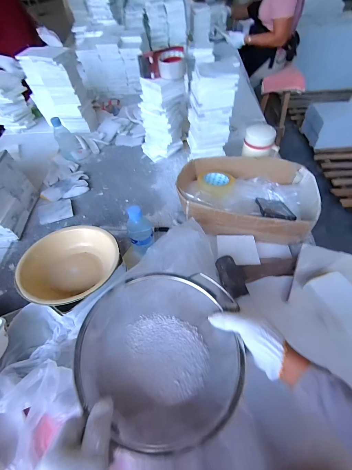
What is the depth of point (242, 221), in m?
0.644
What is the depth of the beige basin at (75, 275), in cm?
48.1
